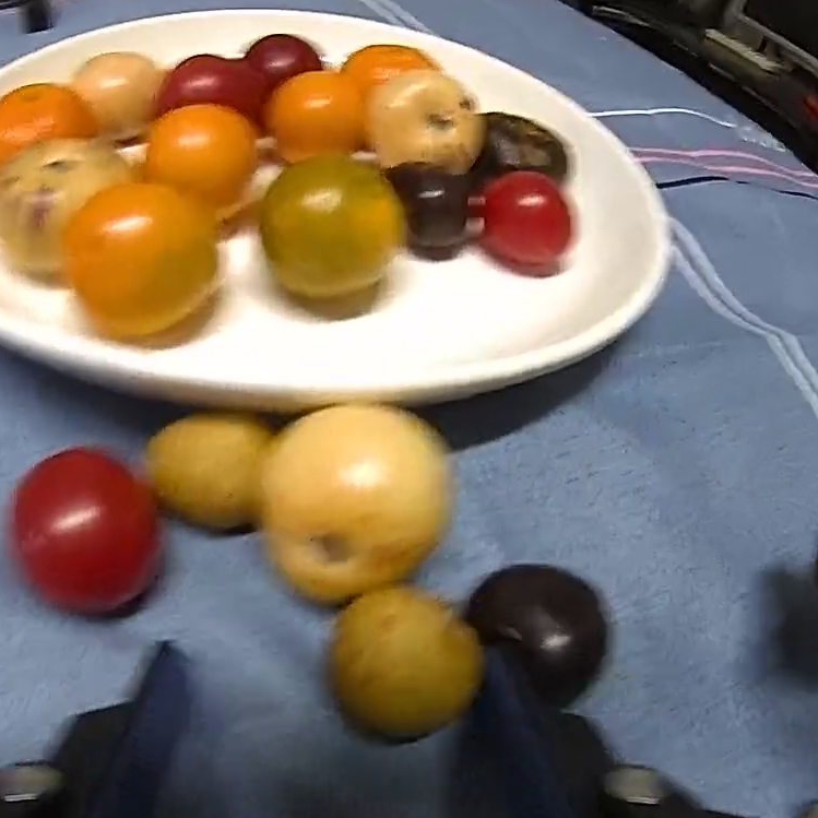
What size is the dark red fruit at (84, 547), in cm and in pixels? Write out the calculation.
Physical size ~ 3.2 cm
Endpoints: (84, 448), (84, 614)
Apparent size = 614 - 448 = 166 px
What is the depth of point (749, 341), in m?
0.202
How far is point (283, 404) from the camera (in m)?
0.134
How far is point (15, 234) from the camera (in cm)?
15.7
